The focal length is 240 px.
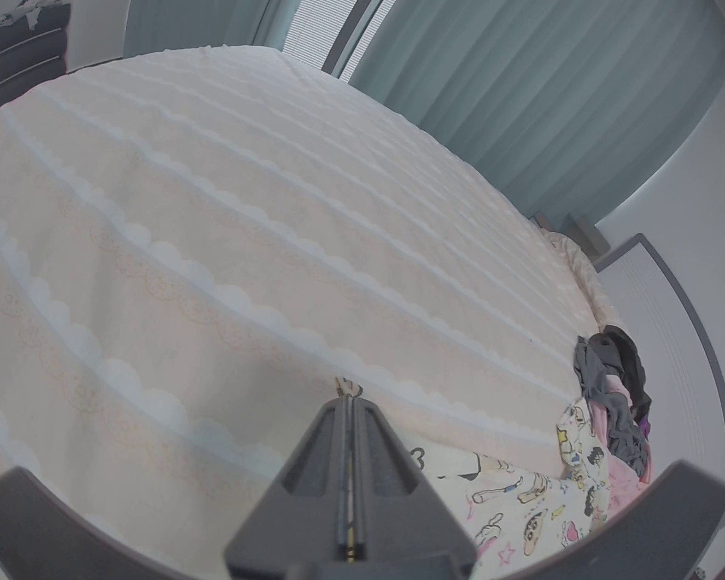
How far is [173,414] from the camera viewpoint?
0.303 feet

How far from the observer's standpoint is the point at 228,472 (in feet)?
0.302

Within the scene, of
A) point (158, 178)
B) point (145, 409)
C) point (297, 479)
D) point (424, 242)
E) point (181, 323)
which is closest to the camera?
point (297, 479)

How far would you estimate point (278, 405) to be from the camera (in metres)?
0.124

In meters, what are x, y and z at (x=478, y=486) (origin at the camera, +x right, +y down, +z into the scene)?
(0.095, 0.158, 0.150)

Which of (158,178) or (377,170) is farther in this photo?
(377,170)

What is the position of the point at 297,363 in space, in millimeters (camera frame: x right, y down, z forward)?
(-40, 46, 143)

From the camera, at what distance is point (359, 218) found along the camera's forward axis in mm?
260

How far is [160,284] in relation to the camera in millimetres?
120

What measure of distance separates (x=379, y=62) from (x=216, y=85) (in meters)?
0.951

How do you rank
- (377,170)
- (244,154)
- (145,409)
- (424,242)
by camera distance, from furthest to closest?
(377,170)
(424,242)
(244,154)
(145,409)

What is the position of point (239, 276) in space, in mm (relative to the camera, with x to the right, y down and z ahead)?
(-85, -9, 153)

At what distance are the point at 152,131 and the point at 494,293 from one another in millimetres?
491

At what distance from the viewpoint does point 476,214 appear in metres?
0.503

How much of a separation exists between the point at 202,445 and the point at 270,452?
36 mm

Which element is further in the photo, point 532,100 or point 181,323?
point 532,100

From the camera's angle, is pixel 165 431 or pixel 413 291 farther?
pixel 413 291

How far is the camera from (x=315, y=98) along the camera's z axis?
440 millimetres

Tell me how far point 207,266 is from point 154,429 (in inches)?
4.15

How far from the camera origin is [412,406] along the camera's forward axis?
170 mm

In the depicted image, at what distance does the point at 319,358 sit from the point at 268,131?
11.81 inches

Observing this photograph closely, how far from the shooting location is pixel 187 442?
90 millimetres

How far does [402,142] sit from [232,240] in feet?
1.754
